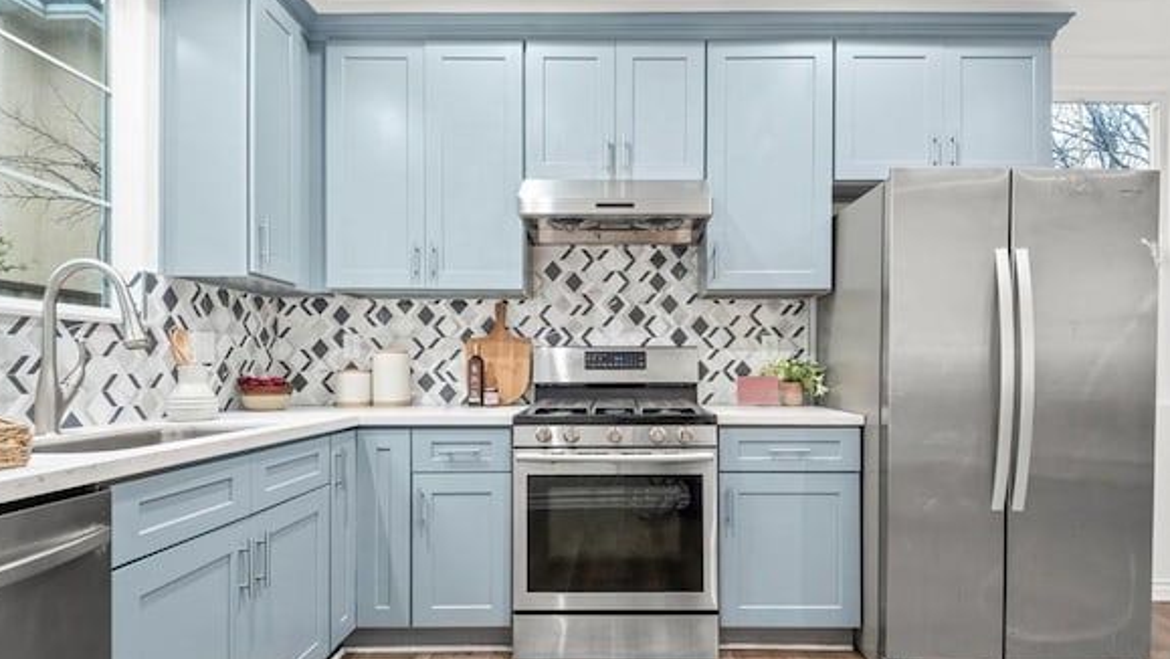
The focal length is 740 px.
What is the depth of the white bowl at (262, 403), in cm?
306.2
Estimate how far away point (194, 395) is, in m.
2.426
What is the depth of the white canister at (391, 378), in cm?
334.6
